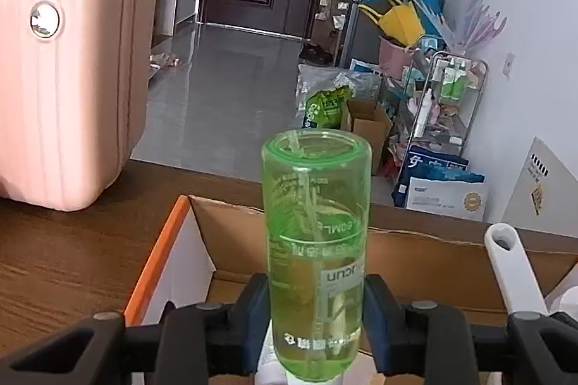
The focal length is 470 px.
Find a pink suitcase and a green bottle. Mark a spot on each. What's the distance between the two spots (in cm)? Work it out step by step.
Pink suitcase: pixel (30, 20), depth ≈ 28.3 cm
Green bottle: pixel (315, 177), depth ≈ 11.4 cm
Difference across the image ≈ 23.3 cm
Depth difference = 28.3 − 11.4 = 16.9 cm
Total distance = √(difference across the image² + depth difference²) = √(23.3² + 16.9²) = 28.8 cm
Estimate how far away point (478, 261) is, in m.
0.347
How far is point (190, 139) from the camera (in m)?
2.321
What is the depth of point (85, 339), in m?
0.084
